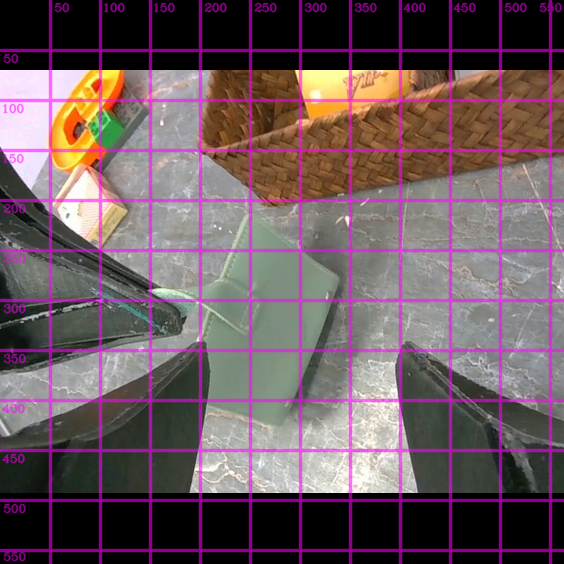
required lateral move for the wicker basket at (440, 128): right
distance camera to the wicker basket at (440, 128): 225 mm
